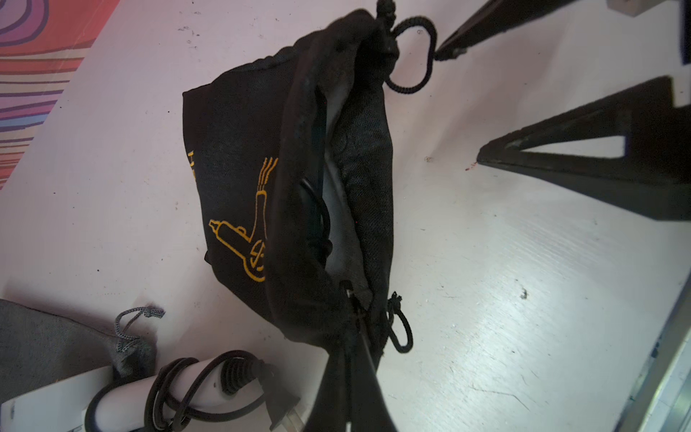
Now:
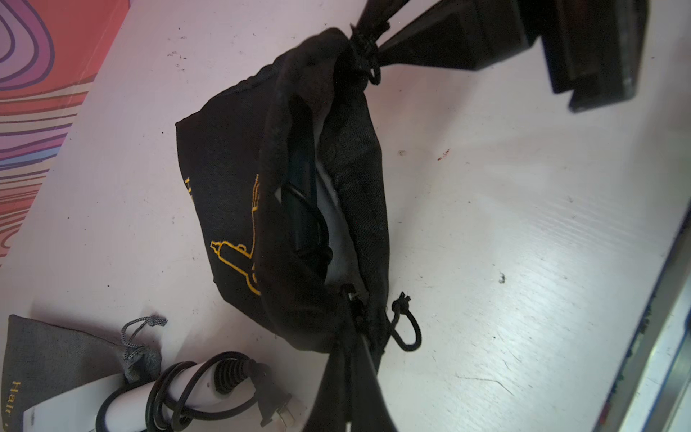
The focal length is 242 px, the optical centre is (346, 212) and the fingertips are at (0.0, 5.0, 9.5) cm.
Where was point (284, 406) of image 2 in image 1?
[292, 409]
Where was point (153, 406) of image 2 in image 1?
[153, 405]
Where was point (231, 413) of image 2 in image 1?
[235, 415]
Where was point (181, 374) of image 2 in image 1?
[183, 371]
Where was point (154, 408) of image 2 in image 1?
[154, 406]
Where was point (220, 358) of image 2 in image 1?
[227, 356]
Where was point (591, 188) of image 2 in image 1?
[617, 212]
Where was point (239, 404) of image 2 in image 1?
[244, 405]
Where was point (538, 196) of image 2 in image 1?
[564, 216]
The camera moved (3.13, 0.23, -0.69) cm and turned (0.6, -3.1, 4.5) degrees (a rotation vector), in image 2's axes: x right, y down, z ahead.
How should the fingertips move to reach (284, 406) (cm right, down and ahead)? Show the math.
Match in image 1: (292, 409)
Lens distortion: small
Without the rotation = (292, 409) rotated by (-0.6, 3.1, -4.5) degrees = (321, 415)
Disparity in x = 321 − 284 = 37 px
Pixels from centre = 321 − 346 = -25 px
Depth = (focal length × move right − pixels from centre × move ahead) / disparity = (242 × 3.13 − (-25) × (-0.69)) / 37 = (757.46 − 17.25) / 37 = 740.21 / 37 = 20.0 cm
Right of the camera ≈ -5.2 cm
Down from the camera ≈ 15.1 cm
Offset = (right, down, depth) − fingertips = (-5.2, 15.1, 20.0) − (0.0, 5.0, 9.5) = (-5.2, 10.1, 10.5) cm
Would closing now pinch that exact spot? no
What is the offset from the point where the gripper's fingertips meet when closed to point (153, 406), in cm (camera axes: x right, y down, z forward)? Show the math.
Match in image 1: (153, 405)
Lens distortion: small
Without the rotation = (153, 405) rotated by (-0.6, 3.1, -4.5) degrees = (187, 415)
Disparity in x = 187 − 153 = 34 px
Pixels from centre = 187 − 346 = -159 px
Depth = (focal length × move right − pixels from centre × move ahead) / disparity = (242 × 3.13 − (-159) × (-0.69)) / 34 = (757.46 − 109.71) / 34 = 647.75 / 34 = 19.1 cm
Right of the camera ≈ -15.3 cm
Down from the camera ≈ 14.4 cm
Offset = (right, down, depth) − fingertips = (-15.3, 14.4, 19.1) − (0.0, 5.0, 9.5) = (-15.3, 9.4, 9.6) cm
Would closing now pinch that exact spot? no
